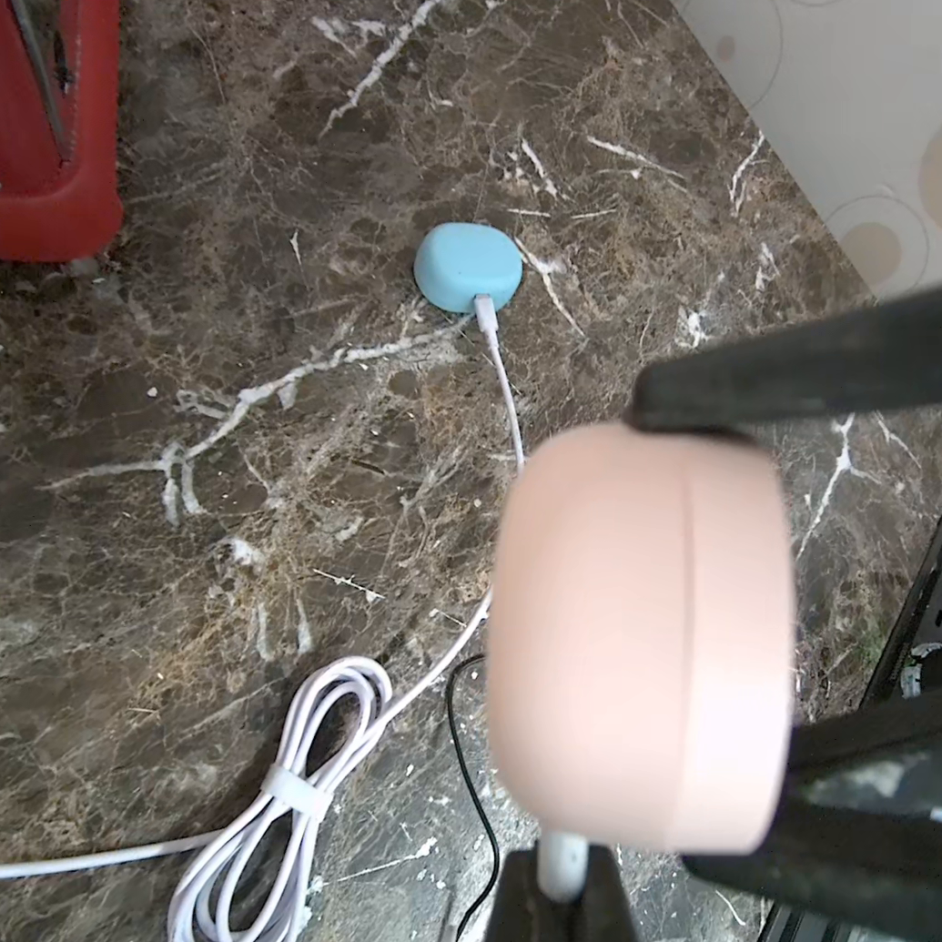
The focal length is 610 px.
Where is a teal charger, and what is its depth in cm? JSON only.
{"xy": [469, 257], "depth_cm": 32.9}
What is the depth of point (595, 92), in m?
0.442
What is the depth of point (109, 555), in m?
0.252
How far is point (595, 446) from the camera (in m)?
0.061
